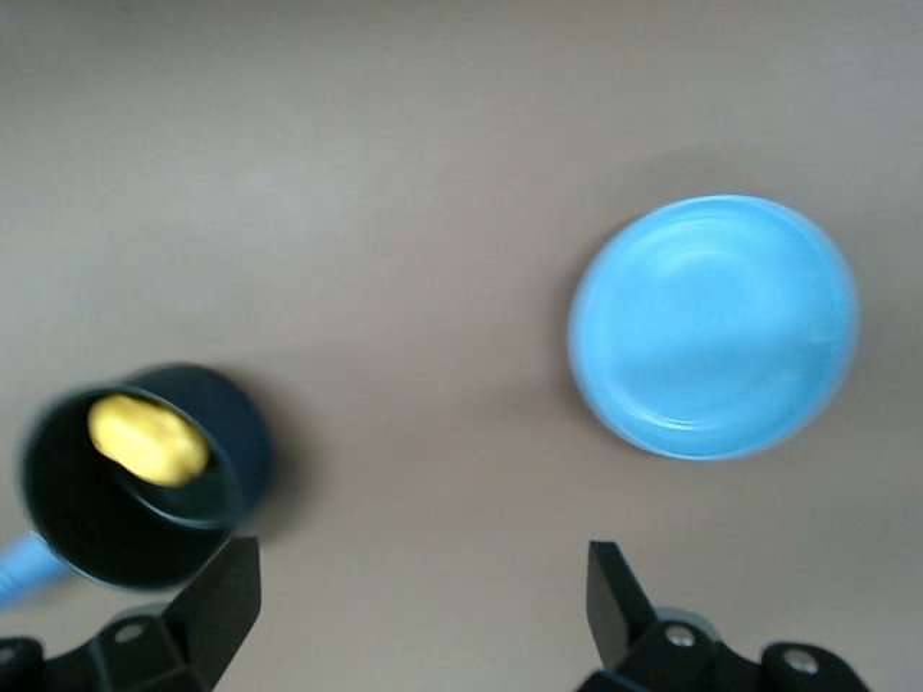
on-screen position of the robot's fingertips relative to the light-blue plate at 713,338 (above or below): below
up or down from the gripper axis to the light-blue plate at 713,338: up
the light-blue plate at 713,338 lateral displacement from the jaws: 20.6 cm right
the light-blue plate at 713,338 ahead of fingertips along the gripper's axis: 27.3 cm
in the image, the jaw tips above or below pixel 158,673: above
